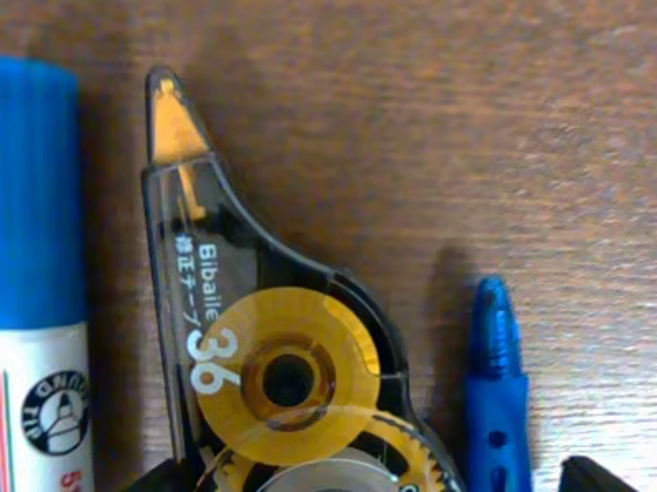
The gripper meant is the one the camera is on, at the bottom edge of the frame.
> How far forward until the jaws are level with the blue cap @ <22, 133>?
The blue cap @ <22, 133> is 0.009 m ahead.
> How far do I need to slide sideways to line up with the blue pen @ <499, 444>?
About 0.022 m right, I think.
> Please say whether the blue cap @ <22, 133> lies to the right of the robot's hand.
No
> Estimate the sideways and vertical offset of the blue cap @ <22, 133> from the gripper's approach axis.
Go 0.051 m left and 0.059 m up.
